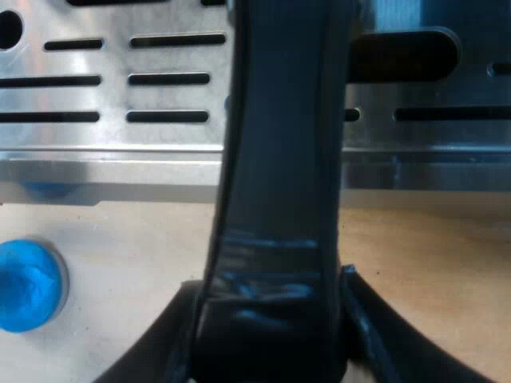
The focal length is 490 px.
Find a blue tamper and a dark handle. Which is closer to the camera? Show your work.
Blue tamper: pixel (28, 284), depth ≈ 25.9 cm
Dark handle: pixel (279, 159), depth ≈ 9.9 cm
Comparison: 9.9 < 25.9
Closer: dark handle
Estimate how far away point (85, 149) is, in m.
0.215
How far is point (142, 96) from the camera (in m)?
0.210
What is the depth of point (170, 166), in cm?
20.9
